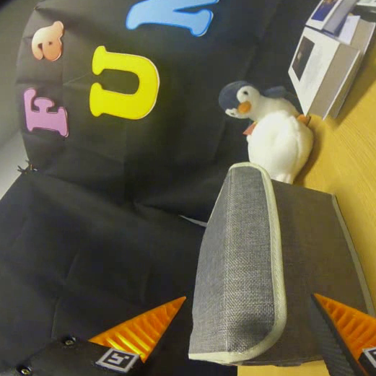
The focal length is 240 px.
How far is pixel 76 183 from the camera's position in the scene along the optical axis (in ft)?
3.952

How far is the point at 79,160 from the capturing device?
113.1 cm

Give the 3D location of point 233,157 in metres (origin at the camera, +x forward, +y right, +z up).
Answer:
(0.914, 0.174, 0.142)

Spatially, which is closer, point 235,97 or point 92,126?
point 235,97

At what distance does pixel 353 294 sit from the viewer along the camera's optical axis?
7.45 inches

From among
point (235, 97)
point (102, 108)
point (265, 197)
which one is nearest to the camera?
point (265, 197)

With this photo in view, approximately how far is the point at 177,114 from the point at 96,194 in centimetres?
63.1

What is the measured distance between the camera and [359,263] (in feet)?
0.740

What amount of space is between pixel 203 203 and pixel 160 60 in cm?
75.9

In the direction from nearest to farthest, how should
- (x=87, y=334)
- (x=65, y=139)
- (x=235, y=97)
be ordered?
(x=235, y=97), (x=87, y=334), (x=65, y=139)

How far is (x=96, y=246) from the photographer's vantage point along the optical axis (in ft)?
3.191

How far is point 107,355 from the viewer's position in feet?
0.221

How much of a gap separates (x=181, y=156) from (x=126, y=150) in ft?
0.853

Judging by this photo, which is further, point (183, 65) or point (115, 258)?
point (115, 258)

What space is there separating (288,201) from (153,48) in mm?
731

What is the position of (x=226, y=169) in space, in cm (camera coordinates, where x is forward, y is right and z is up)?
(96.7, 15.8, 8.6)

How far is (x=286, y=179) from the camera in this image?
43.8 centimetres

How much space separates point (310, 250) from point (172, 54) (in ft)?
2.512

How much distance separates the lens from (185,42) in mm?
628

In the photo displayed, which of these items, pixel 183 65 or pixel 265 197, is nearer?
pixel 265 197

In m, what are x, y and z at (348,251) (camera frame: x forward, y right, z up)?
(0.237, 0.197, -0.091)

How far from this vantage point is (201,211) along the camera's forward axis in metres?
1.182

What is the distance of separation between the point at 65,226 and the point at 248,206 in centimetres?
102.2
